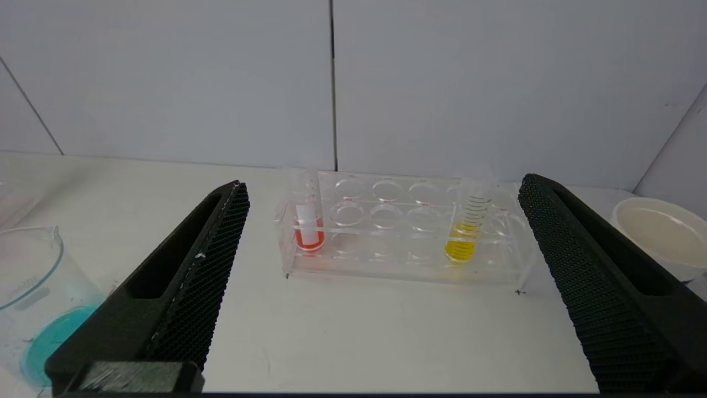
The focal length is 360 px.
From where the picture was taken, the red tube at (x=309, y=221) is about 0.326 metres away.
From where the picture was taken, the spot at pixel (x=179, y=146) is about 0.490 metres away.
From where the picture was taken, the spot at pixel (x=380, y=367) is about 0.297 metres away.
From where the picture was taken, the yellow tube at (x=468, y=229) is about 0.325 metres away.
